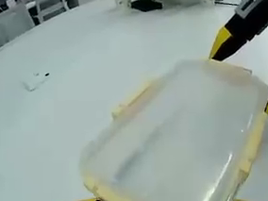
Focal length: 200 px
- What is the depth value of the yellow side latch at 133,100?
- 176 mm
- I want to know how far the surface at 128,121 is from the camera.
- 159 mm
- What's the distance between the surface at 14,70 and the yellow side latch at 133,100?
- 471 mm
- What distance separates the round white table at 7,149 from the camera?
- 261 mm
- Please determine whether the surface at 240,57 is closer to the camera than the surface at 40,24.
- yep
